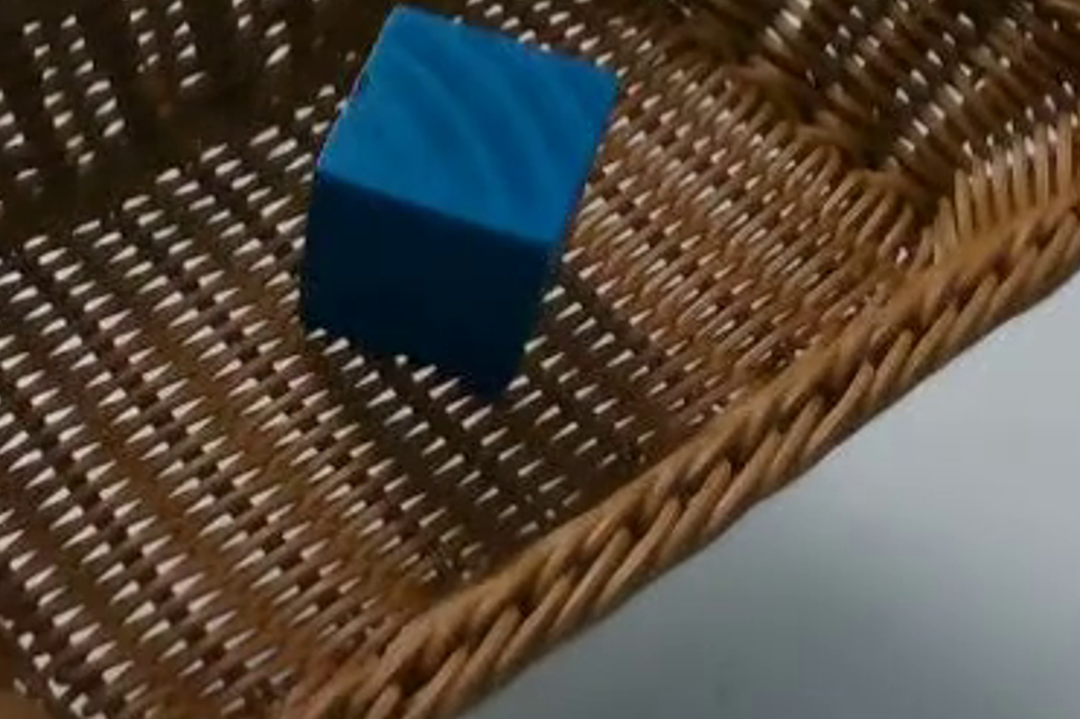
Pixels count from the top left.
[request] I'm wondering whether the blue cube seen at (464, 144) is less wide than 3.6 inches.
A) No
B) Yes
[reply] B
